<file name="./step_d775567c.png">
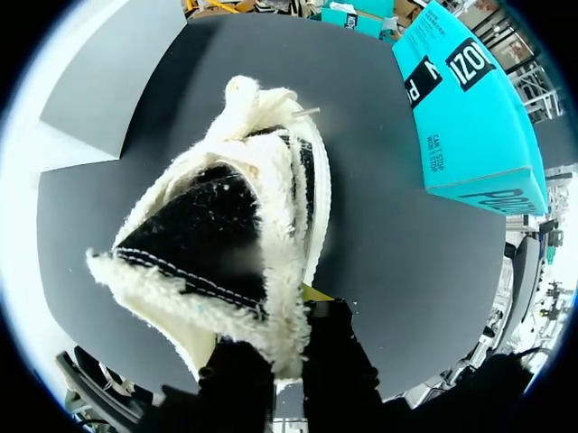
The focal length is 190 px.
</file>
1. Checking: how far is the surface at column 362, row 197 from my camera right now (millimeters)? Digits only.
190
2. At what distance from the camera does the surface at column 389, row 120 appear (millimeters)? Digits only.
200
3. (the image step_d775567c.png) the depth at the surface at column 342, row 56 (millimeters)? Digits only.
199
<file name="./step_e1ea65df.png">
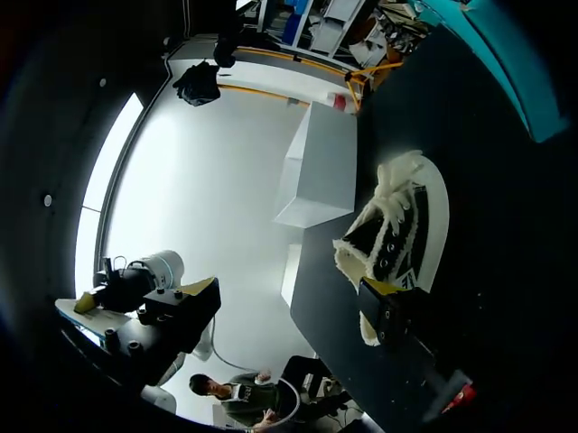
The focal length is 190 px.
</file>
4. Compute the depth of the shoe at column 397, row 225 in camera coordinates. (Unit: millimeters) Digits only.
176
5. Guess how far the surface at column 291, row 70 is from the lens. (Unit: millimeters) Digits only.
1613
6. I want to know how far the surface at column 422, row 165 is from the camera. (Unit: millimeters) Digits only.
182
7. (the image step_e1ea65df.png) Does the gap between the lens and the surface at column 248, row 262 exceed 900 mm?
Yes
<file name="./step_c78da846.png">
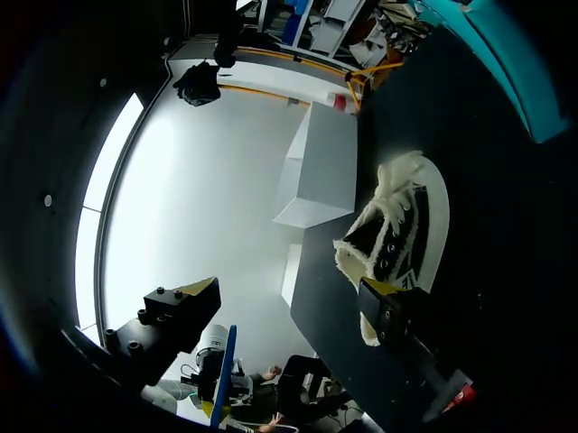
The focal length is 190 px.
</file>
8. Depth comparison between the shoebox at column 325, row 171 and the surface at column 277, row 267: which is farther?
surface at column 277, row 267
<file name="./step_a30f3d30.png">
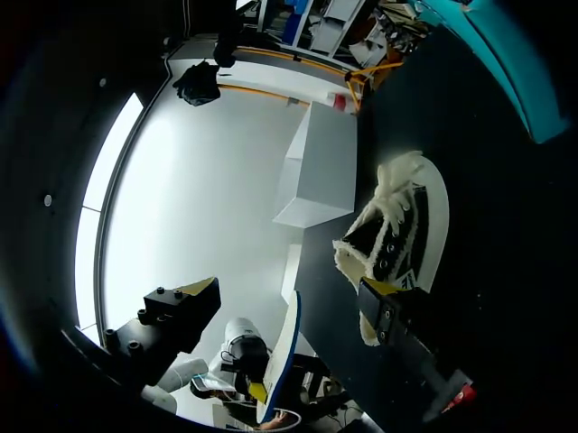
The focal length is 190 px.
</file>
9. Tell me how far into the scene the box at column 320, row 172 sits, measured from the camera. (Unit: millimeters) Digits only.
416
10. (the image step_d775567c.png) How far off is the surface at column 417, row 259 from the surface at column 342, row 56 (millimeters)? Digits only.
299
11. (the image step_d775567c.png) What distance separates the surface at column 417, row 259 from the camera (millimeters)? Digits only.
197
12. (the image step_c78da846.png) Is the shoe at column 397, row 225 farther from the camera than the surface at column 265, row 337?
No
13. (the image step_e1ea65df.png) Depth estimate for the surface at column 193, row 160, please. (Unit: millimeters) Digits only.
1544
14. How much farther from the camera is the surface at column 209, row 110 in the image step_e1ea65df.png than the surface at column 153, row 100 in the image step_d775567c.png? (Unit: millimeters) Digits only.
1478
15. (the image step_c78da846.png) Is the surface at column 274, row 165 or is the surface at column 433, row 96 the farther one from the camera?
surface at column 274, row 165
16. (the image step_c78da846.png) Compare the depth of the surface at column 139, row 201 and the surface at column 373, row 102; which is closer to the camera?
surface at column 373, row 102
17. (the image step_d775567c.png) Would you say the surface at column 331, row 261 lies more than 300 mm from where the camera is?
No
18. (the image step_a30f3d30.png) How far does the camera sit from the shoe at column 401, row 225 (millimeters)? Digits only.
178
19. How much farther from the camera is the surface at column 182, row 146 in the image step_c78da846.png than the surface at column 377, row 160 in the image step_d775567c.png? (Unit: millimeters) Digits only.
1346
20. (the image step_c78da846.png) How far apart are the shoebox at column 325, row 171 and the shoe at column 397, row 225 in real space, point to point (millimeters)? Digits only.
269
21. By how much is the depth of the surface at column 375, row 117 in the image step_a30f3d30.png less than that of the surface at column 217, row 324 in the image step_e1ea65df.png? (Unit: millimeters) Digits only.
1005
